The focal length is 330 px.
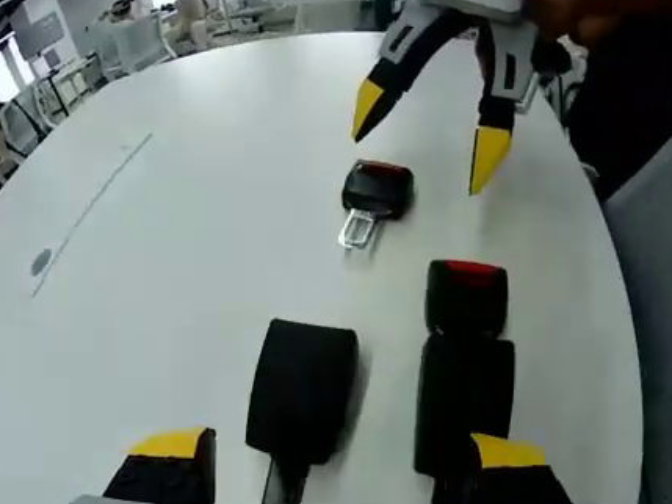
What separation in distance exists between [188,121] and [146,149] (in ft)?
0.240

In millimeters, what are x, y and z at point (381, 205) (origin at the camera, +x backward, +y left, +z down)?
(-254, -35, -36)

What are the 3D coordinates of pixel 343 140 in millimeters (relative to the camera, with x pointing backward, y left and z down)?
(-336, -8, -118)

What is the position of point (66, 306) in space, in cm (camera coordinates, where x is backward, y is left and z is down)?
(-23.9, 25.9, 4.7)

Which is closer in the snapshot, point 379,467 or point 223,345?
point 379,467

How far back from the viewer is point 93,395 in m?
0.187

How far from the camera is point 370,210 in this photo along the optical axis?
0.259 meters

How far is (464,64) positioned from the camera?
18.03 inches

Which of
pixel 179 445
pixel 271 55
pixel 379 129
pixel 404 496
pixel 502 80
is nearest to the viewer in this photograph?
pixel 179 445

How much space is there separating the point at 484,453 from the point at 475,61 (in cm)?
58.4

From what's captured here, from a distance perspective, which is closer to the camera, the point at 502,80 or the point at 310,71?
the point at 502,80

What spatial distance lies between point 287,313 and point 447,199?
163 millimetres

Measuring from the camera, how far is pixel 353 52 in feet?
1.697

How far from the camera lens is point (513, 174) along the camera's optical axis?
287 mm

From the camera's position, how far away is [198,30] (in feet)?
8.548

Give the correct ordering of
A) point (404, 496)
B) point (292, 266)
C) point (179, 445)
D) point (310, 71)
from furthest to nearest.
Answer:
1. point (310, 71)
2. point (292, 266)
3. point (404, 496)
4. point (179, 445)

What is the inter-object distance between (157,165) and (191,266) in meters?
0.186

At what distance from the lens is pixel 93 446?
0.162 metres

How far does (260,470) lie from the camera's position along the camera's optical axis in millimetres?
159

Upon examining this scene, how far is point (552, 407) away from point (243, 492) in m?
0.197

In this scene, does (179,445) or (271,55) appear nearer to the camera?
(179,445)

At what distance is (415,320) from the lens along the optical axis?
209 millimetres

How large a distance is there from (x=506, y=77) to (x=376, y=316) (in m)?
0.186
